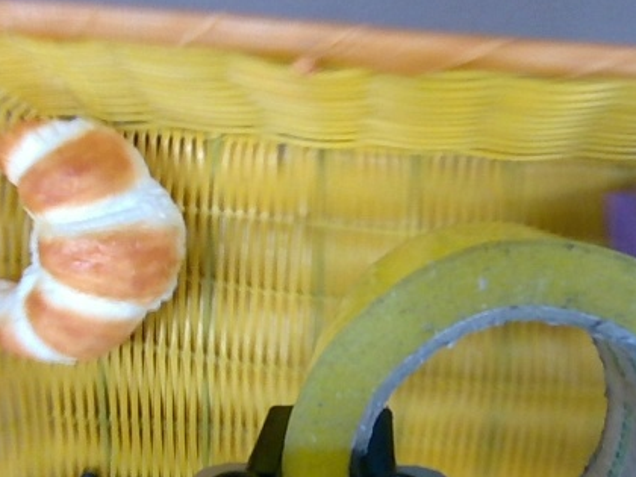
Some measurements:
depth reading for the tape at [527, 282] (m):
0.122
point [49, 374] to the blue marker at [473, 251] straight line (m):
Blue marker not visible.
point [480, 0] depth (from camera) (m):
0.246
spatial distance point [368, 194] to point [544, 130] (m):
0.078
